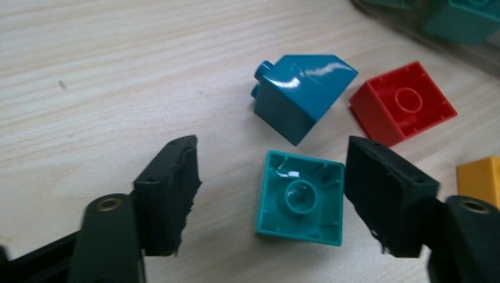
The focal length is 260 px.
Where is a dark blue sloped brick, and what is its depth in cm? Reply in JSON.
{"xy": [301, 96], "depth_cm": 10.2}
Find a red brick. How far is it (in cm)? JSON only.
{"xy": [405, 103], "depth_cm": 12.3}
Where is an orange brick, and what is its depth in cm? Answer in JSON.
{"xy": [480, 179], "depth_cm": 11.7}
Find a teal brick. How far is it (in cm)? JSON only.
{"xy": [301, 198], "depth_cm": 10.5}
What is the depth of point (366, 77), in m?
0.15
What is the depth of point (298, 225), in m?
0.10
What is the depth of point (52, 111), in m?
0.12
